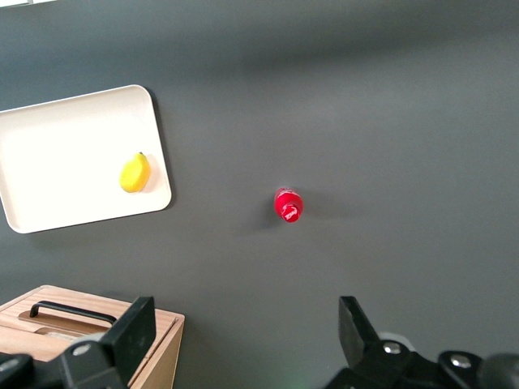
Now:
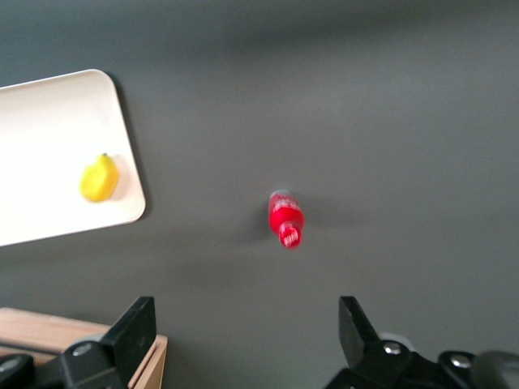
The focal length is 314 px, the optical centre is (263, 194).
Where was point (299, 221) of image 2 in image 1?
[299, 204]
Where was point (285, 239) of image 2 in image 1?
[287, 215]
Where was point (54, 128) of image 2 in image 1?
[100, 132]
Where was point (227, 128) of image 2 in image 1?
[241, 133]
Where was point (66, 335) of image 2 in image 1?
[99, 307]
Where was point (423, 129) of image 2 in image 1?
[405, 135]
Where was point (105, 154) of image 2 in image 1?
[140, 153]
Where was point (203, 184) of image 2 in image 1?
[220, 179]
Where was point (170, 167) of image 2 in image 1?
[193, 164]
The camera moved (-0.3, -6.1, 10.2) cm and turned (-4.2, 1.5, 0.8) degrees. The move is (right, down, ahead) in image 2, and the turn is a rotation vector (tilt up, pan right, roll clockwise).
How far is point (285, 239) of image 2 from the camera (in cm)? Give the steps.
Same point in image 1: (287, 215)
Lens distortion: small
Corrected for the turn = (287, 215) rotated by (4.2, -1.5, -0.8) degrees = (279, 192)
Shift in y = 192 − 239 = -47 px
Pixels from centre = 192 − 194 = -2 px
Depth = (focal length × move down − pixels from centre × move ahead) ÷ shift = (314 × (-6.1) − (-2) × 10.2) ÷ (-47) = (-1915.4 − (-20.4)) ÷ (-47) = -1895 ÷ (-47) = 40.3 cm
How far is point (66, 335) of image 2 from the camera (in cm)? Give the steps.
Same point in image 1: (99, 307)
Lens distortion: small
Corrected for the turn = (99, 307) rotated by (4.2, -1.5, -0.8) degrees = (94, 285)
Shift in y = 285 − 335 = -50 px
Pixels from centre = 285 − 194 = 91 px
Depth = (focal length × move down − pixels from centre × move ahead) ÷ shift = (314 × (-6.1) − 91 × 10.2) ÷ (-50) = (-1915.4 − 928.2) ÷ (-50) = -2843.6 ÷ (-50) = 56.9 cm
